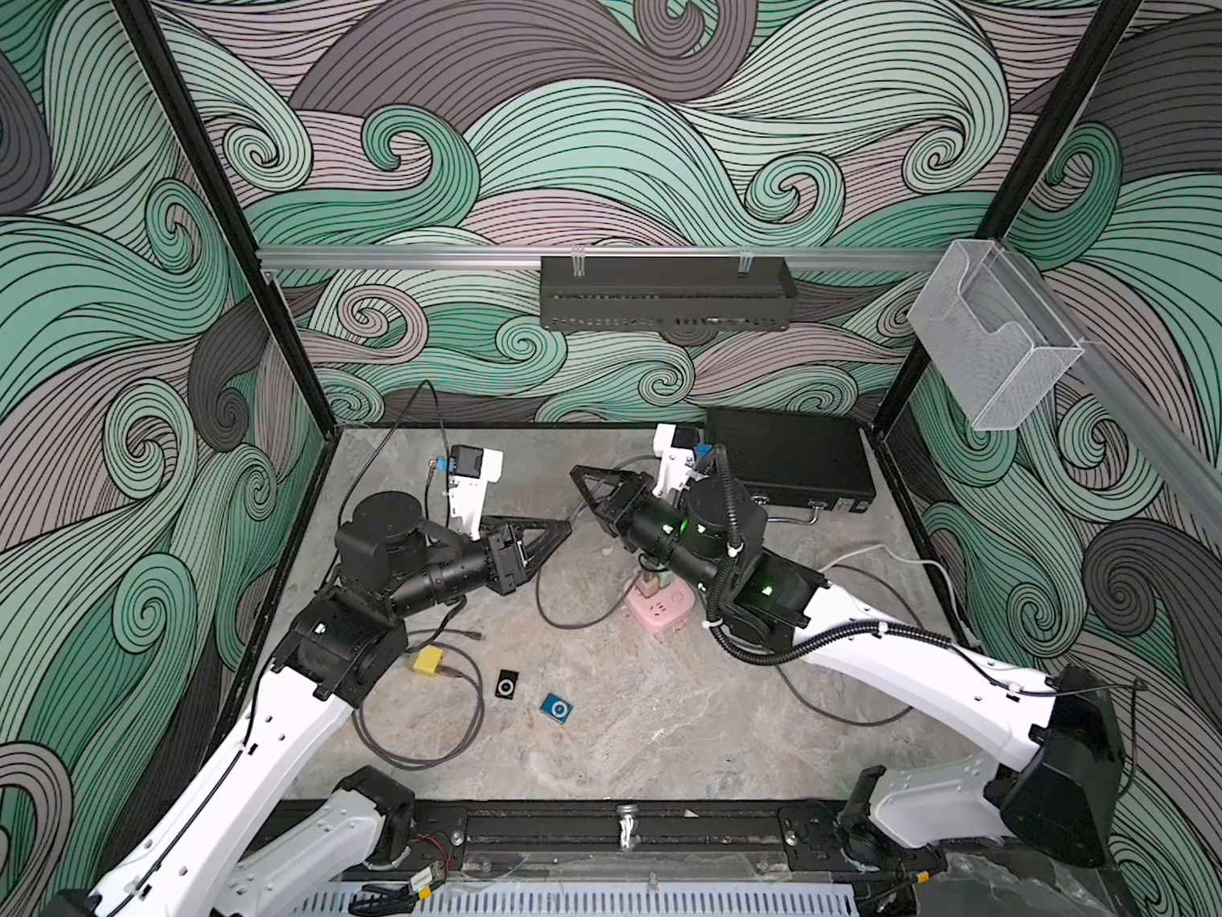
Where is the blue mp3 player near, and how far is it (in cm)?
(556, 707), 85.2 cm
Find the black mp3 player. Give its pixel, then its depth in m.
(506, 686), 0.873 m
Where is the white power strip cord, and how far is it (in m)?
(961, 622), 0.982 m
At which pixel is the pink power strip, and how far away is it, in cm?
(661, 612), 93.1 cm
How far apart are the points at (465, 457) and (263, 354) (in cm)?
69.2
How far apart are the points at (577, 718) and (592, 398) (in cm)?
63.1
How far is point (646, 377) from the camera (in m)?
1.198
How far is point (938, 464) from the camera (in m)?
1.095
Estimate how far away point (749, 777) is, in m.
0.800
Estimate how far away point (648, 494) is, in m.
0.607
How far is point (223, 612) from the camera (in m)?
0.922
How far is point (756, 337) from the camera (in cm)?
112.1
